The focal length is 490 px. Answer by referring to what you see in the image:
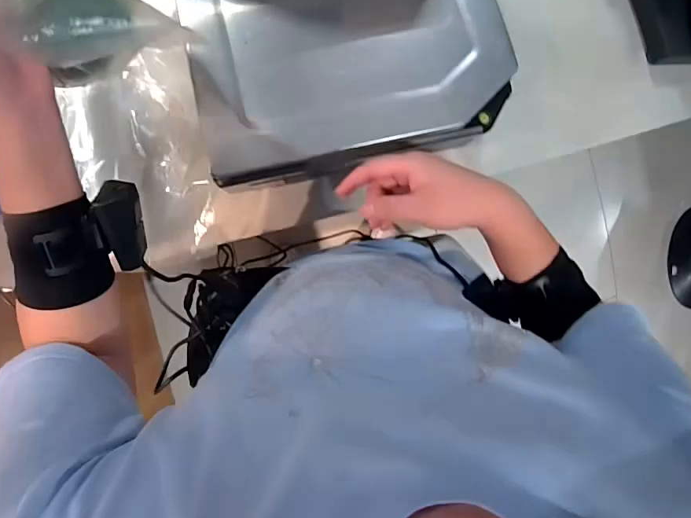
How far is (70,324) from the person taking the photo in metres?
0.330

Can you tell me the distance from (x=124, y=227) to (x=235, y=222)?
28.0cm

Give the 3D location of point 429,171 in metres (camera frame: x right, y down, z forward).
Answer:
(0.075, -0.075, 0.419)

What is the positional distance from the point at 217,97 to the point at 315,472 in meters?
0.390

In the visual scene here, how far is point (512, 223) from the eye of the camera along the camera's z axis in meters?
0.408

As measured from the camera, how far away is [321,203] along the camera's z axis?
0.633 meters

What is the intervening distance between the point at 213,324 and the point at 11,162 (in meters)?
0.314

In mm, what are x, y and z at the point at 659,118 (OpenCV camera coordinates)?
(531, -203, 651)

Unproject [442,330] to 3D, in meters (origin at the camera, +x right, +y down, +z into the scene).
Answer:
(0.069, 0.050, 0.332)

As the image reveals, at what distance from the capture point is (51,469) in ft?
0.687

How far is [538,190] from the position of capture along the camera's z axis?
1.407m

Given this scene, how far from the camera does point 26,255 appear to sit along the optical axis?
12.07 inches

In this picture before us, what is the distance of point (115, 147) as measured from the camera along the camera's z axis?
21.49 inches

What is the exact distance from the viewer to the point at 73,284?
0.327 meters

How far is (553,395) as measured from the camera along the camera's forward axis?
252 mm
